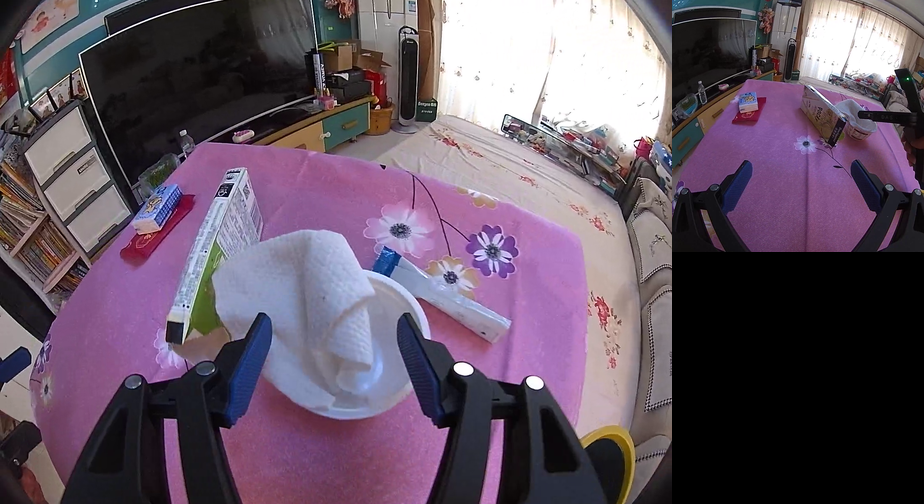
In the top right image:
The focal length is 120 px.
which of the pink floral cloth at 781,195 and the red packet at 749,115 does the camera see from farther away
red packet

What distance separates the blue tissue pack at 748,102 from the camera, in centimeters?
30.8

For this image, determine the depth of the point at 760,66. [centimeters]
169.3

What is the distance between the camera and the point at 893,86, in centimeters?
176.6

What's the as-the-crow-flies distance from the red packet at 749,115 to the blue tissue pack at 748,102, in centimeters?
3.6

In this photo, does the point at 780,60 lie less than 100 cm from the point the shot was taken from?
no

